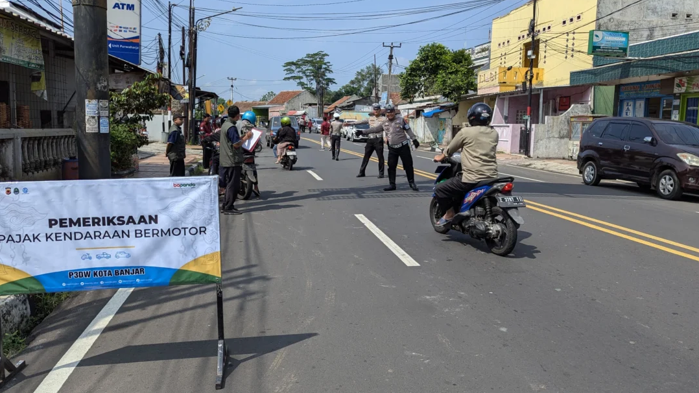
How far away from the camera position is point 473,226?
7.03m

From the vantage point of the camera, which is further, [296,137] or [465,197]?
[296,137]

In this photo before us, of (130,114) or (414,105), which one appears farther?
(414,105)

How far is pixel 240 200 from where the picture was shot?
11.5 meters

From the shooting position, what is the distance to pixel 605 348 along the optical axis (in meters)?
4.22

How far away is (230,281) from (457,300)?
2.32 metres

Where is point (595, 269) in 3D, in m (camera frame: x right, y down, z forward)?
(2.66, 0.79, 6.32)

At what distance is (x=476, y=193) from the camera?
698 centimetres

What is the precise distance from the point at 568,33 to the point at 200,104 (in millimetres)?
25586

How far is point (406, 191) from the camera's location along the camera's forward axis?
12.5 metres

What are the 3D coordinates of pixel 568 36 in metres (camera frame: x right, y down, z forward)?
(10.84, -7.90, 28.69)

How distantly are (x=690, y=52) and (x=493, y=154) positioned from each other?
15.4 m

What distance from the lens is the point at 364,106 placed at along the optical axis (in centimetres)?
7574

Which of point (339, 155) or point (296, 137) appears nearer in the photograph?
point (296, 137)

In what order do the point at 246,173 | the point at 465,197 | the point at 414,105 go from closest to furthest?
the point at 465,197 < the point at 246,173 < the point at 414,105

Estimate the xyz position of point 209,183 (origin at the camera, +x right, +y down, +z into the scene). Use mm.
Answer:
(-948, -90, 3871)

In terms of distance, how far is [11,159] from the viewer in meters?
9.48

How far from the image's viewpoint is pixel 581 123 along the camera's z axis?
2361cm

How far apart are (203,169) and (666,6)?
78.5 ft

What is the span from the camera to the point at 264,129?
5726 centimetres

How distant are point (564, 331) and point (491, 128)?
331 centimetres

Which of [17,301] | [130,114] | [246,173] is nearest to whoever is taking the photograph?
[17,301]

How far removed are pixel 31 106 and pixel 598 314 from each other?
499 inches
